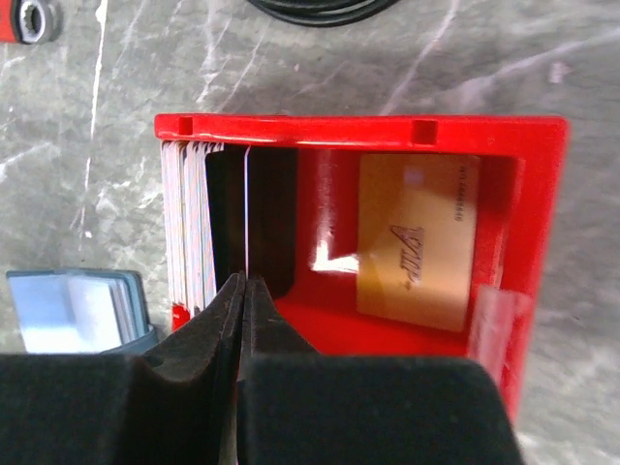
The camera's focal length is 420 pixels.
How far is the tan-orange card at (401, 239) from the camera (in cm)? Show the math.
Physical span ≈ 5.3 cm
Endpoints: (358, 237), (473, 244)
Apparent span = √((473 - 358)² + (244 - 237)²) = 115 px
Depth = focal length × physical span / apparent span = 420 × 5.3 / 115 = 19.4 cm
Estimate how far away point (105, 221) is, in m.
0.32
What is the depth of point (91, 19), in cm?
28.2
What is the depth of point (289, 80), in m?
0.22
